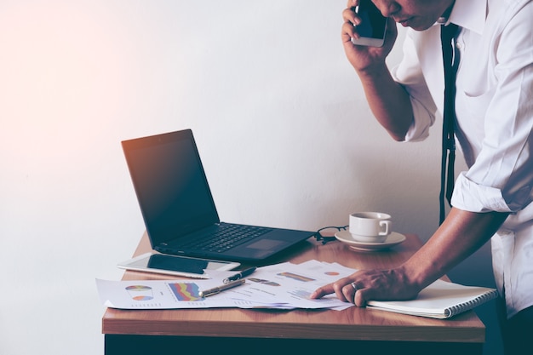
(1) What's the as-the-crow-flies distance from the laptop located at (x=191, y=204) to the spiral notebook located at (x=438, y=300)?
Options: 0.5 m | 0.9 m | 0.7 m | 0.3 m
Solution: 0.7 m
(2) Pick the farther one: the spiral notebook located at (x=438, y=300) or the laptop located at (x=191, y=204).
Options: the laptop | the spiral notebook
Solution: the laptop
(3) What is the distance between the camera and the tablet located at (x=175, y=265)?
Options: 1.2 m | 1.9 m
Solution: 1.9 m
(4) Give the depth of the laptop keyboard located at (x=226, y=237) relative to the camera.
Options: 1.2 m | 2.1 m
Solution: 2.1 m
